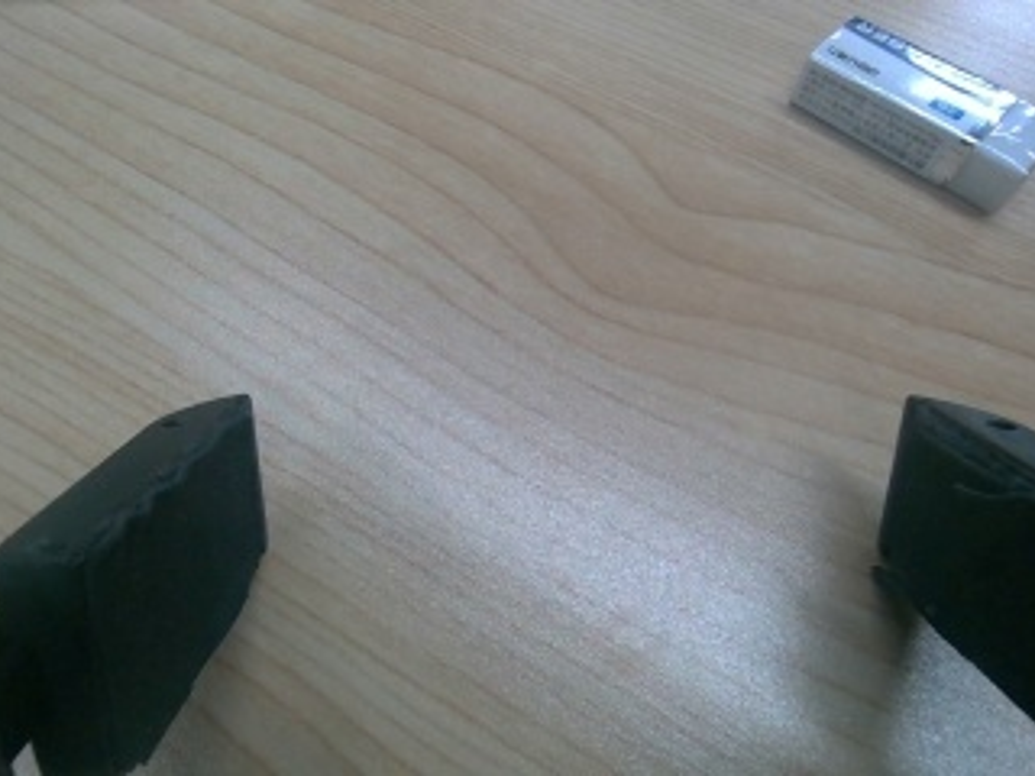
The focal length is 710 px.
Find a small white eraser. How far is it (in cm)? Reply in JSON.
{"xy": [929, 111], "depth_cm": 12.4}
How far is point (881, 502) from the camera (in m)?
0.10
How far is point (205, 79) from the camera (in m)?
0.14
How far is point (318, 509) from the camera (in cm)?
10.2
